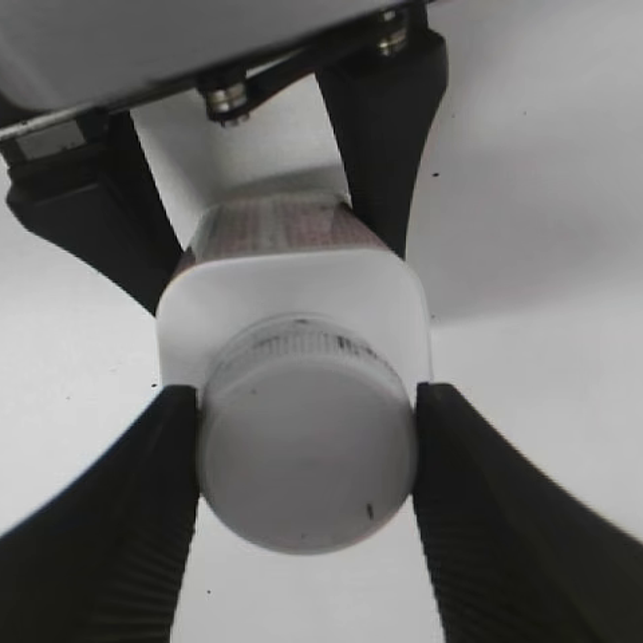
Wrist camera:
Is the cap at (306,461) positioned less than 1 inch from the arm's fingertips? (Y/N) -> Y.
